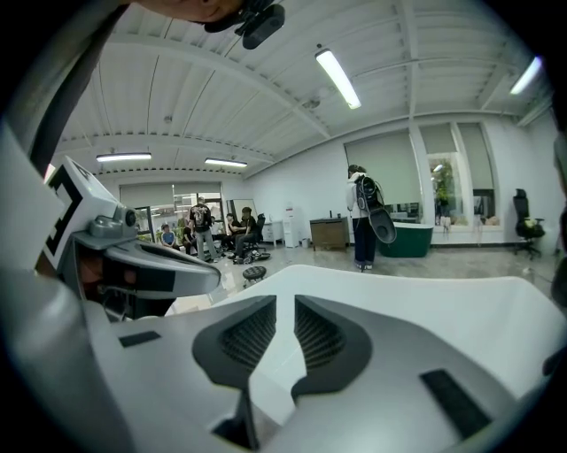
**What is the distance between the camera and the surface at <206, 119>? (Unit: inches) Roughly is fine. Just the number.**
71

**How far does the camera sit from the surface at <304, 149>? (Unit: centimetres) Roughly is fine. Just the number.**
327

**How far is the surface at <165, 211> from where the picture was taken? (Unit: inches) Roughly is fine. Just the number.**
134

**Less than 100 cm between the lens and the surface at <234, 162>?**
No

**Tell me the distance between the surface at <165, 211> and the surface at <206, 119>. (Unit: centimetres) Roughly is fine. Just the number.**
322

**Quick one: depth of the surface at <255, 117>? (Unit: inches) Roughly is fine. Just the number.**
81

